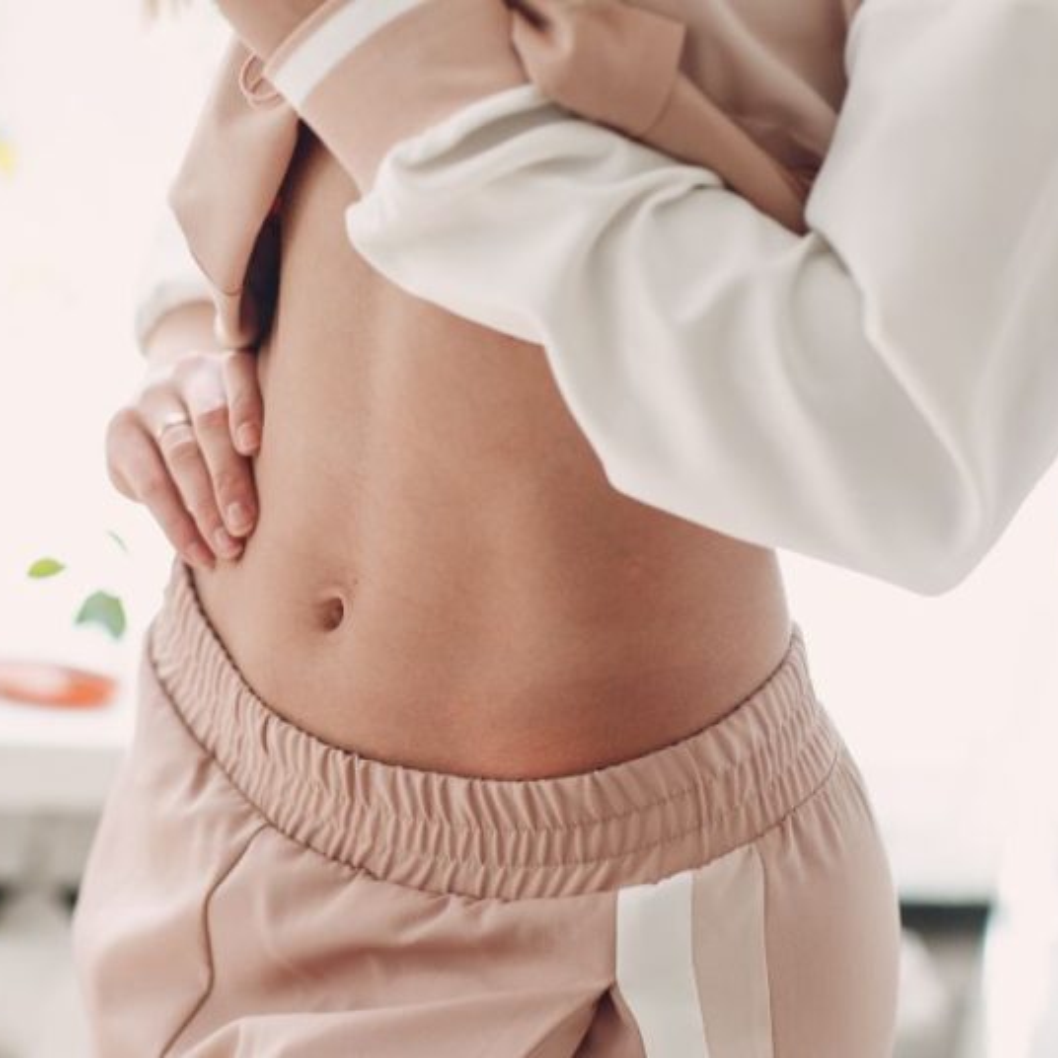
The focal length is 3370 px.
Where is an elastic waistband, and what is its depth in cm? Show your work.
Pixel: (498, 812)
Edge pixels: (202, 745), (790, 812)
Span in pixels = √((790 − 202)² + (812 − 745)²) = 592 px
Physical span ≈ 23.8 cm
Depth = focal length × physical span / span in pixels = 3370 × 23.8 / 592 = 135.5 cm
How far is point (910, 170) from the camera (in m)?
1.18
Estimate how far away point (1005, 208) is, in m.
1.17
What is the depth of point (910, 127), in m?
1.18
